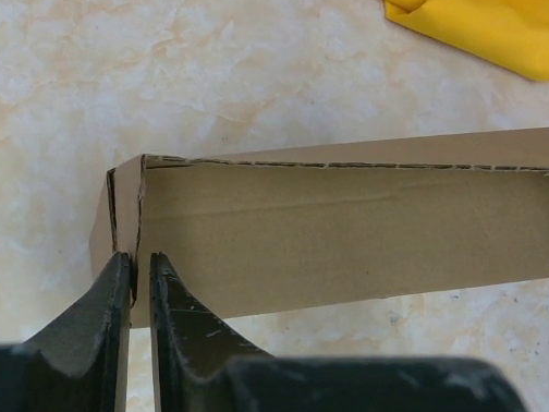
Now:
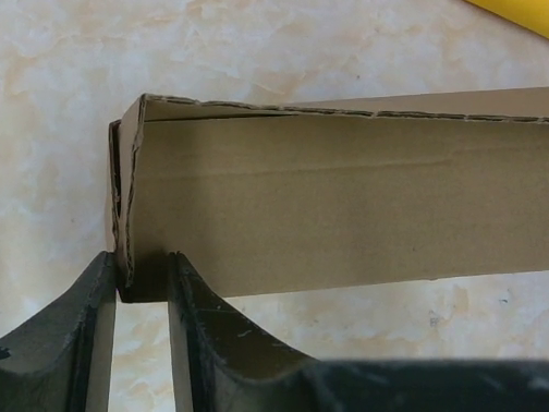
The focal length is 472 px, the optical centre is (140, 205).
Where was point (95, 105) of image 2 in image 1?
[74, 144]
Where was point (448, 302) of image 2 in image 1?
[405, 302]
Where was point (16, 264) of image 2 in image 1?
[12, 296]
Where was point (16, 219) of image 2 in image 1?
[9, 255]
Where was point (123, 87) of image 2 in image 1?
[99, 126]
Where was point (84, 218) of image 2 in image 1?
[71, 249]
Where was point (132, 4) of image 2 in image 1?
[102, 50]
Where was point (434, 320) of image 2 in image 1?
[393, 320]
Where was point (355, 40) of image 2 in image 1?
[307, 69]
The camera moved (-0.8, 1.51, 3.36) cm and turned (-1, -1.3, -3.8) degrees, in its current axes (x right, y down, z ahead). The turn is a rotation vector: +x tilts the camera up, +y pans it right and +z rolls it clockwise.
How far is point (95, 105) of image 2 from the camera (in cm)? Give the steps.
Same point in image 1: (74, 144)
Lens distortion: small
Without the rotation = (74, 144) rotated by (1, 1.3, 3.8) degrees = (89, 132)
Shift in y = 132 - 105 = 27 px
Pixels from centre = 132 - 205 = -73 px
Depth = (focal length * move down - pixels from centre * move ahead) / shift = (472 * 1.51 - (-73) * 3.36) / 27 = (712.72 - (-245.28)) / 27 = 958 / 27 = 35.5 cm
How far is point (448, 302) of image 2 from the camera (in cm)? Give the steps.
Same point in image 1: (405, 302)
Lens distortion: small
Without the rotation = (405, 302) rotated by (1, 1.3, 3.8) degrees = (411, 312)
Shift in x = 411 - 448 = -37 px
Pixels from centre = 411 - 140 = 271 px
Depth = (focal length * move right - pixels from centre * move ahead) / shift = (472 * (-0.8) - 271 * 3.36) / (-37) = (-377.6 - 910.56) / (-37) = -1288.16 / (-37) = 34.8 cm
